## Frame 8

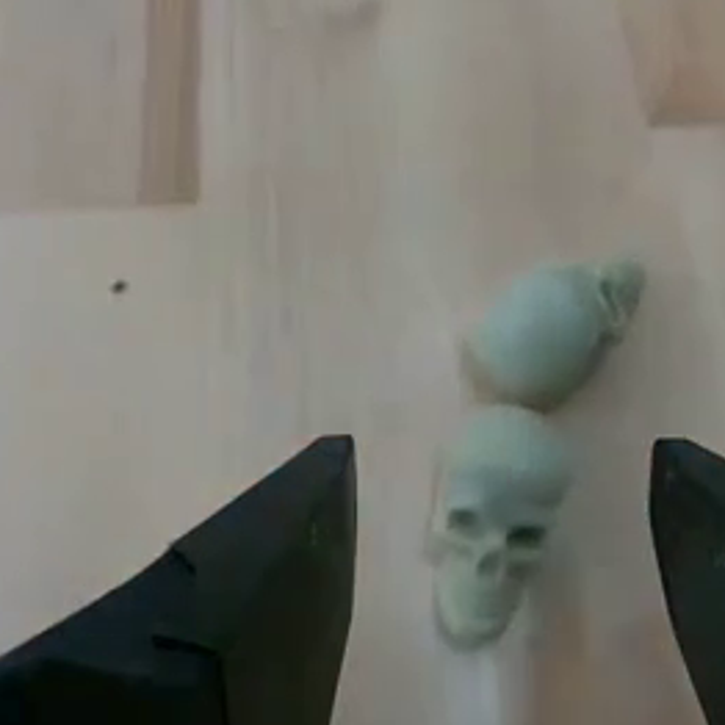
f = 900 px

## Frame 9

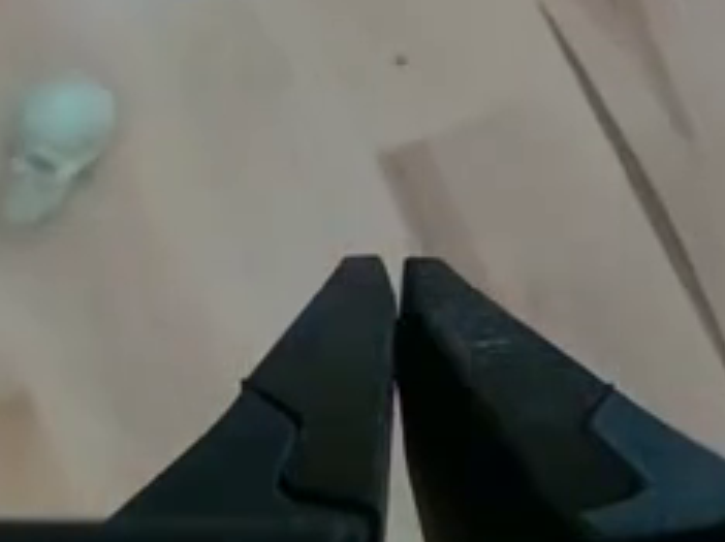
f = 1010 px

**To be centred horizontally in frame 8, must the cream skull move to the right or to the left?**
left

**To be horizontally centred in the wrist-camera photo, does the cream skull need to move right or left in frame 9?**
right

